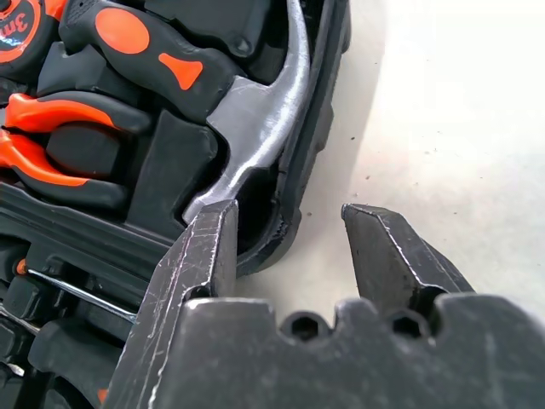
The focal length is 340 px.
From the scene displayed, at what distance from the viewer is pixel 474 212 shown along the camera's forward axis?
109 mm

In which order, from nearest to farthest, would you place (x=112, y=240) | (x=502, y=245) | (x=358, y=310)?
(x=358, y=310), (x=502, y=245), (x=112, y=240)

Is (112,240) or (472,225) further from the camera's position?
(112,240)

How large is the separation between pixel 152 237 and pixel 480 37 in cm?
14.3

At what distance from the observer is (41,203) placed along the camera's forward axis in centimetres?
16.1

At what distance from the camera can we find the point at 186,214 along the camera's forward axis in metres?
0.136

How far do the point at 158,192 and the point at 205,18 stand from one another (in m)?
0.079

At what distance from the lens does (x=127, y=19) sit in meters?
0.155

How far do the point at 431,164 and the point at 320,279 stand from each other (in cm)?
5.5

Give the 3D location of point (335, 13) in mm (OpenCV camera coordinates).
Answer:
(23, -69, 122)

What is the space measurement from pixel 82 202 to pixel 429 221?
145 mm

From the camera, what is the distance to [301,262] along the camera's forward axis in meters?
0.123

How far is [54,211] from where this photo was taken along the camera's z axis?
0.157 m

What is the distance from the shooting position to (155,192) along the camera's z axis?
14.4 centimetres

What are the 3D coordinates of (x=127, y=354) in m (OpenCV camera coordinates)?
(-0.027, 0.028, 0.062)

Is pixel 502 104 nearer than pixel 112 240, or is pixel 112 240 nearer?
pixel 502 104

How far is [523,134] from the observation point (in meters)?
0.109

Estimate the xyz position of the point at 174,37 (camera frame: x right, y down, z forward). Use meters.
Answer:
(-0.043, -0.073, 0.149)

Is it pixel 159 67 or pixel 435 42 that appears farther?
pixel 159 67

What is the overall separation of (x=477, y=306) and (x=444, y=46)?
0.327 ft

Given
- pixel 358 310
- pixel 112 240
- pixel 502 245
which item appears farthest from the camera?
pixel 112 240

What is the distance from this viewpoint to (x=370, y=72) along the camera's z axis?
12.8 centimetres

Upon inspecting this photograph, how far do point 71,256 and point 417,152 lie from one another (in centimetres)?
15.2
